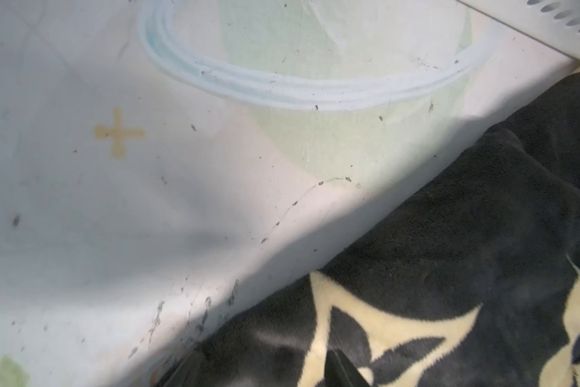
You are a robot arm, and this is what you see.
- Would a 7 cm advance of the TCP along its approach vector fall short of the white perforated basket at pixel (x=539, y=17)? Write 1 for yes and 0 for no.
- 1
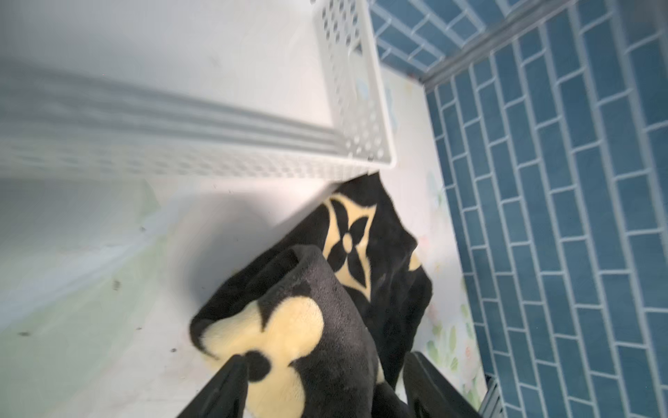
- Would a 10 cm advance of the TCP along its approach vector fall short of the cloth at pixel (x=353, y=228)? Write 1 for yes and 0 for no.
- 1
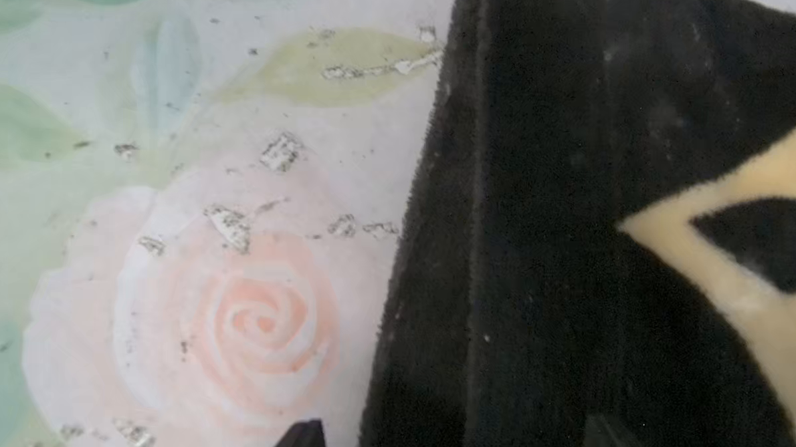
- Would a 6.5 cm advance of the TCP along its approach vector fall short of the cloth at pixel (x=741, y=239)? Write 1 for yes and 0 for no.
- 0
